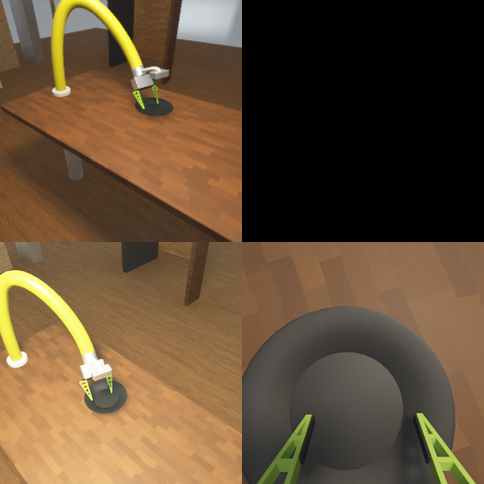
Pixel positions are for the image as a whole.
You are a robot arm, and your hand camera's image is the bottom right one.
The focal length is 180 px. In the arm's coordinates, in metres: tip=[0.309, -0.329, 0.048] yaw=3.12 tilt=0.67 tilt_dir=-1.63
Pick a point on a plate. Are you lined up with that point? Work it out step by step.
Plate: at (348, 401)
Going straight down, the gripper lands at: (363, 414)
Error right in the picture ≈ -0.012 m
Error up in the picture ≈ 0.011 m
Picture right, in the arm's axes = (cos(yaw), sin(yaw)) = (cos(3.12), sin(3.12)) = (-1.000, 0.022)
Picture up, in the arm's axes = (-sin(yaw), cos(yaw)) = (-0.022, -1.000)
Move = error right · picture right + error up · picture up = -0.012 · (-1.000, 0.022) + 0.011 · (-0.022, -1.000) = (0.012, -0.011) m
Goal = tip + move = (0.309, -0.329) + (0.012, -0.011) = (0.321, -0.340) m
Distance to move = √(0.012² + (-0.011)²) = 0.016 m
Lined up (within 0.02 m)? 0.016 < 0.02, so yes
